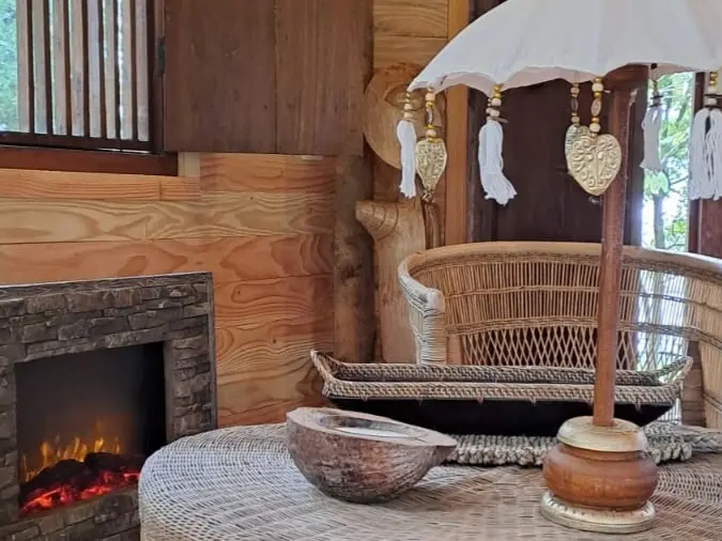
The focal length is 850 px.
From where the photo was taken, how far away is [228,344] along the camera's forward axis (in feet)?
7.25

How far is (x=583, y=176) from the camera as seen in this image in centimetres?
92

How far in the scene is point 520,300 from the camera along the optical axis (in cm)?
234

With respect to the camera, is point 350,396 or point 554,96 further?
point 554,96

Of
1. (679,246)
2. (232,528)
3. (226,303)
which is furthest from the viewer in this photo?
(679,246)

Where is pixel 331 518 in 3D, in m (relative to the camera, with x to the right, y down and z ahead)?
(-0.03, 0.29, 0.99)

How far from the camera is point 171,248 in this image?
6.73 ft

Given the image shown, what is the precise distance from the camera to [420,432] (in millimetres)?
1121

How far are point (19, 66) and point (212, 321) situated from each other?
2.29ft

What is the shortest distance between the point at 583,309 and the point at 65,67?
144cm

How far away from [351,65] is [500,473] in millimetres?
1482

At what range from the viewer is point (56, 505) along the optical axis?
66.1 inches

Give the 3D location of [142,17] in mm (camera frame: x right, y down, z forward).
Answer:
(-511, -593, 1983)

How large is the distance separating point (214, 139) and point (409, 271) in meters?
0.58

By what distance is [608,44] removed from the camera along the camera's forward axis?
91 cm

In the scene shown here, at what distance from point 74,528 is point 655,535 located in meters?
1.17

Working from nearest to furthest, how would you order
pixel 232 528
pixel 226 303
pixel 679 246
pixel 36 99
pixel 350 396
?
pixel 232 528
pixel 350 396
pixel 36 99
pixel 226 303
pixel 679 246

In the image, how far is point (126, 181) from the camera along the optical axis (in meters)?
1.92

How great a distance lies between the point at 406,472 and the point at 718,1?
2.08ft

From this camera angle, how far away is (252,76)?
6.96ft

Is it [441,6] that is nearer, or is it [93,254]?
[93,254]

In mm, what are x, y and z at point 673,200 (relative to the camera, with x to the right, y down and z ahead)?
(937, -210, 2589)
